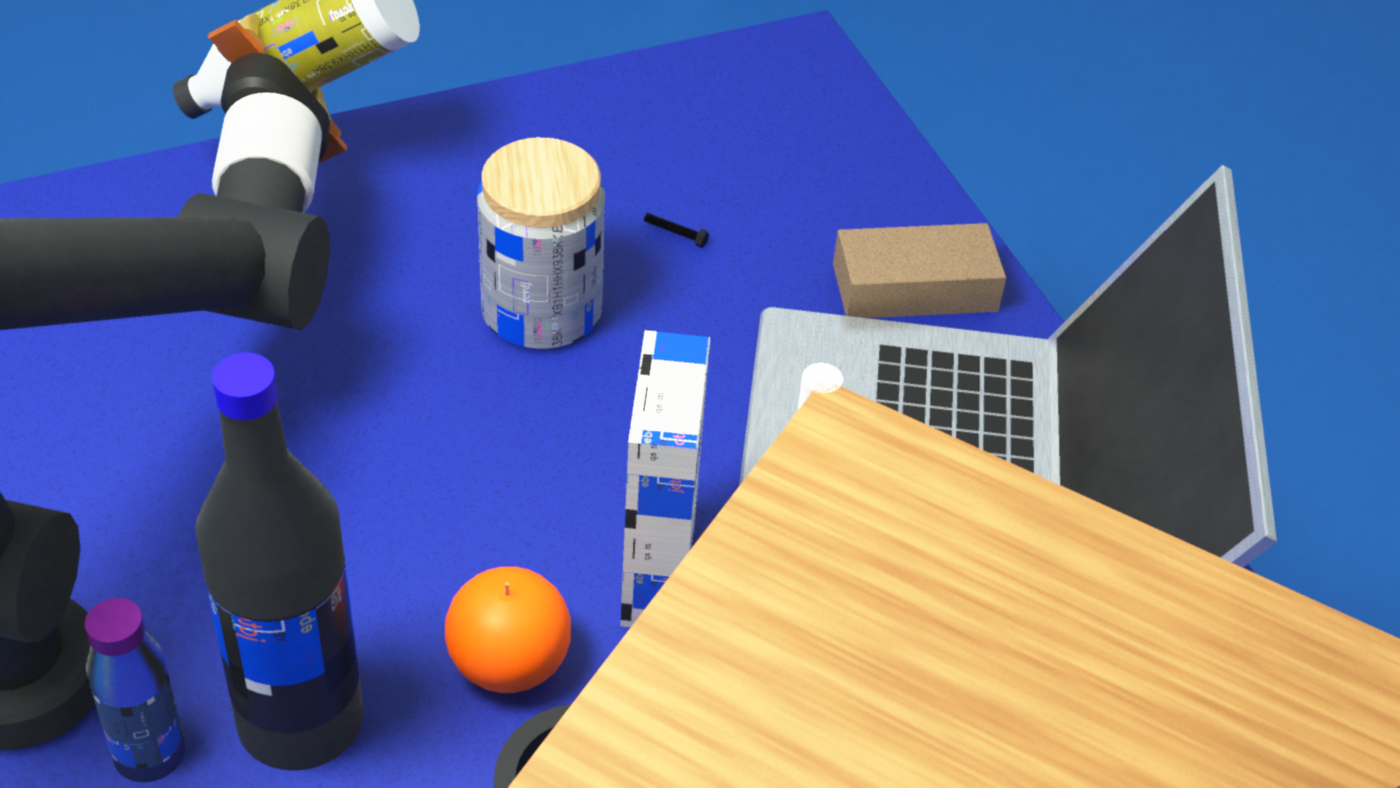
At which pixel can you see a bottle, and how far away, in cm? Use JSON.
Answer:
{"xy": [277, 583], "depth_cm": 102.5}

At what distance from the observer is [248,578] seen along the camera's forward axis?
3.345 feet

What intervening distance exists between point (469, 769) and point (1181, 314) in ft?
1.760

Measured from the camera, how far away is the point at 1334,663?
0.493 meters

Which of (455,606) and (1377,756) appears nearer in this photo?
(1377,756)

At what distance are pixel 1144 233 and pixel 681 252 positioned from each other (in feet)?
4.412

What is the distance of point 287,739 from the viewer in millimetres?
1130

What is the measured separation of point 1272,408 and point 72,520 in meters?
1.726

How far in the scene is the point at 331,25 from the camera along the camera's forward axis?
4.493 feet

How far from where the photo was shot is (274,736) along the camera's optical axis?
112.9 centimetres

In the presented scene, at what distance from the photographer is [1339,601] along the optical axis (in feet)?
7.375

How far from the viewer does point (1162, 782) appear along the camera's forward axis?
1.530 ft

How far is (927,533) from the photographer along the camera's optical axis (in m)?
0.515

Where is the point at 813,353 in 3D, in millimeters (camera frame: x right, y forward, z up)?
(82, 1400, 29)

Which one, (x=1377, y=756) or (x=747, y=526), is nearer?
(x=1377, y=756)

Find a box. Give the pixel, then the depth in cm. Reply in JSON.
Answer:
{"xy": [918, 270], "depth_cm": 143.0}

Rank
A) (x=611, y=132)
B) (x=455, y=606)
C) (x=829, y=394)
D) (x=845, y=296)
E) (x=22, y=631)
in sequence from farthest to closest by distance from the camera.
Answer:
(x=611, y=132) > (x=845, y=296) > (x=455, y=606) > (x=22, y=631) > (x=829, y=394)

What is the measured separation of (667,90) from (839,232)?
247 mm

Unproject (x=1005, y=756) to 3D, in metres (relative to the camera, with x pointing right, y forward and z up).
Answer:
(0.074, 0.469, -0.087)
